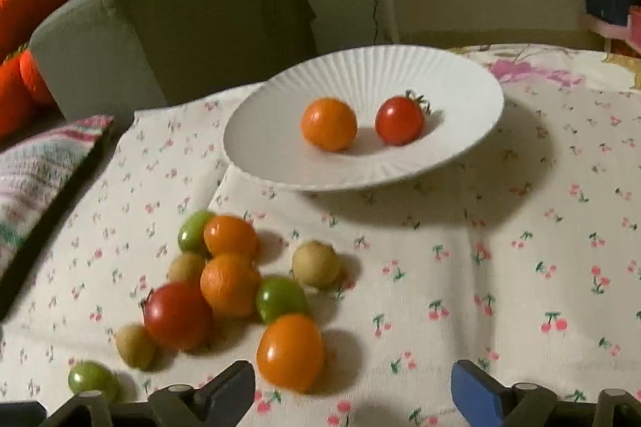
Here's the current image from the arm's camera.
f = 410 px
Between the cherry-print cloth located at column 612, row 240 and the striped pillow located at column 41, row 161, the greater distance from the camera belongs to the striped pillow.
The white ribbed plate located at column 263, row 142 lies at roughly 29.5 cm from the camera.
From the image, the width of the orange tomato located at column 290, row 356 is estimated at 3.1 cm.
